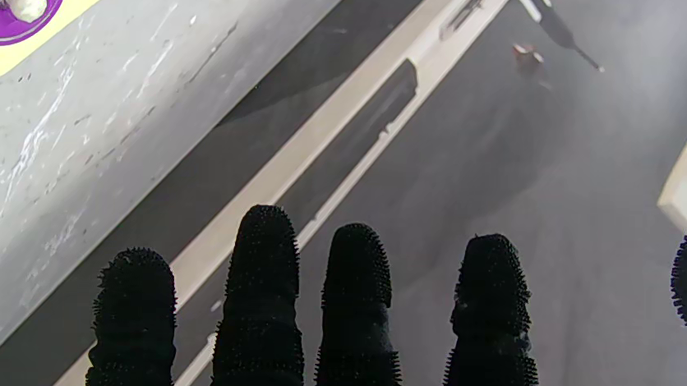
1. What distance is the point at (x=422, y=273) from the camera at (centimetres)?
Approximately 59.1 centimetres.
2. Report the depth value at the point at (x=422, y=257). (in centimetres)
The camera is 59.7 centimetres from the point at (x=422, y=257).
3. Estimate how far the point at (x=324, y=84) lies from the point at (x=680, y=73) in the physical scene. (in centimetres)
approx 73.4 centimetres
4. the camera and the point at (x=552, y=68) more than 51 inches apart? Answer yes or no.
no
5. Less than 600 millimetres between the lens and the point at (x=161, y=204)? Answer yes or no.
yes
